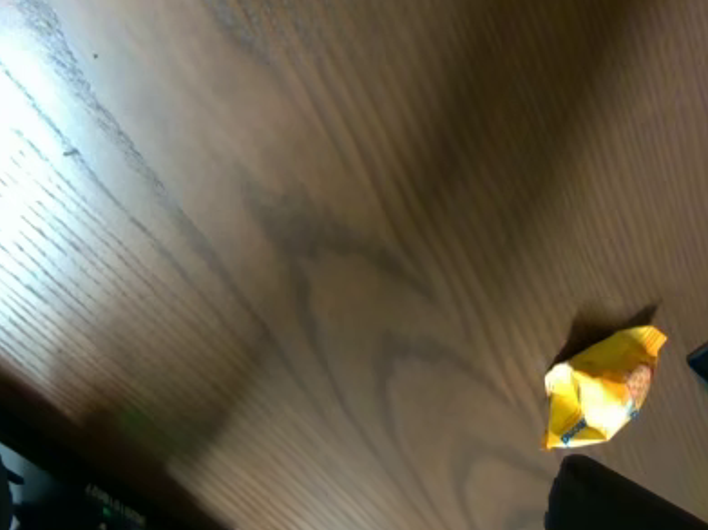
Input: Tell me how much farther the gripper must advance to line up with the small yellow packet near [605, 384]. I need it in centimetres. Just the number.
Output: 19
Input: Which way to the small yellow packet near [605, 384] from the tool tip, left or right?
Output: right
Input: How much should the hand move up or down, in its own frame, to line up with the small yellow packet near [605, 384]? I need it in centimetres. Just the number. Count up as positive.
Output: -12
